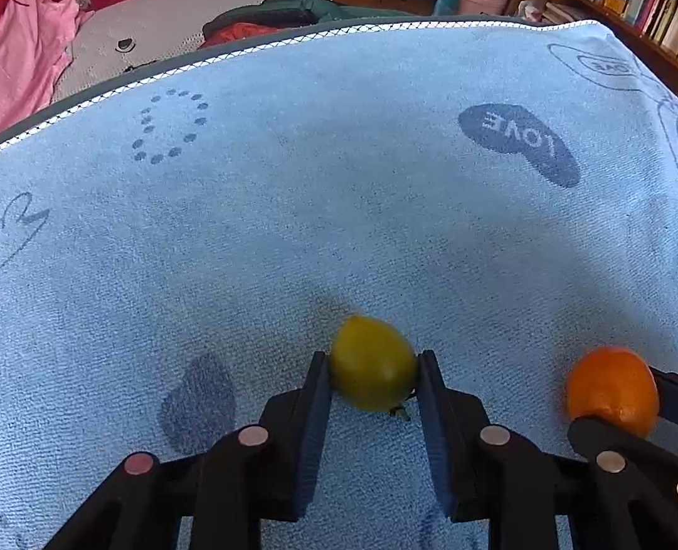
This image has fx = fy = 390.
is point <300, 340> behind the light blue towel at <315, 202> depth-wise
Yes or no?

No.

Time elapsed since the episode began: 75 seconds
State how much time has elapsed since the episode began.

75 seconds

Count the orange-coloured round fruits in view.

There is one orange-coloured round fruit.

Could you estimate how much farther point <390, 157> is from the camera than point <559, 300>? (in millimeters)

39 millimetres.

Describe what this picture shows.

Black gripper fingers hold a yellow-green round fruit over a light blue cloth printed with hearts, with an orange fruit by another black gripper part on the right and some books in the background.

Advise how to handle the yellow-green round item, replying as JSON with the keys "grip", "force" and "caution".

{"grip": "hold it from both sides around its middle", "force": "gentle", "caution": "avoid squeezing hard enough to bruise or burst it"}

